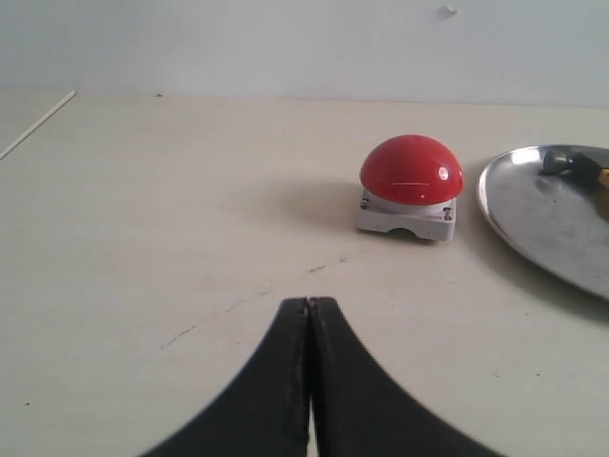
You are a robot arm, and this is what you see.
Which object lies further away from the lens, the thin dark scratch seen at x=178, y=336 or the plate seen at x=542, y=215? The plate.
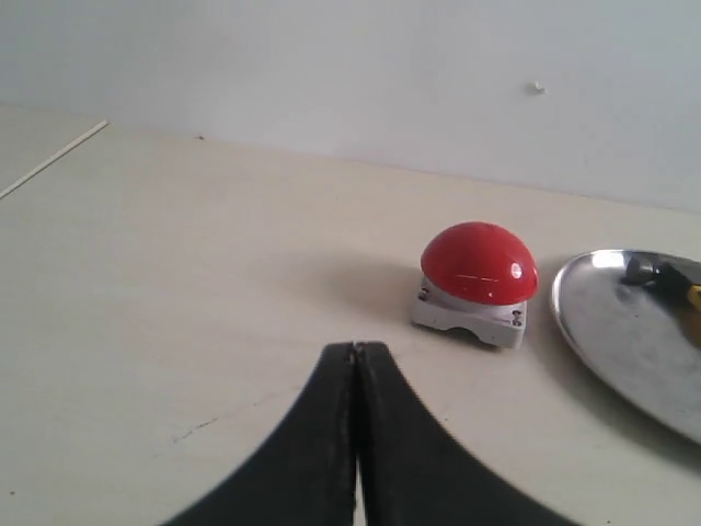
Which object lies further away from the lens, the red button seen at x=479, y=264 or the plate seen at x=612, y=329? The plate.
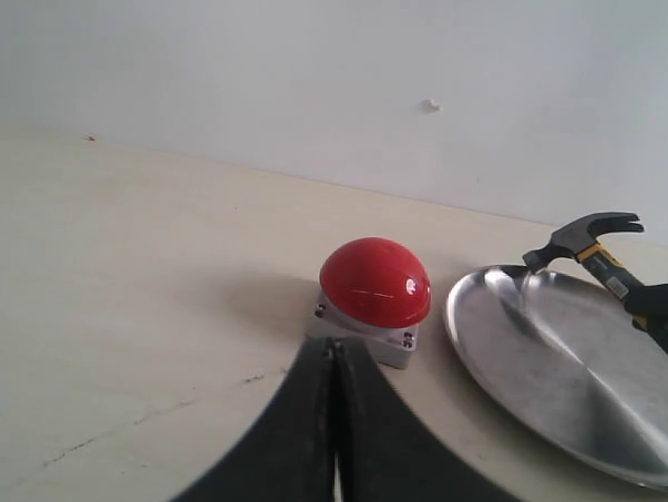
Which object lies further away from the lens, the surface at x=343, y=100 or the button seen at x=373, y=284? The surface at x=343, y=100.
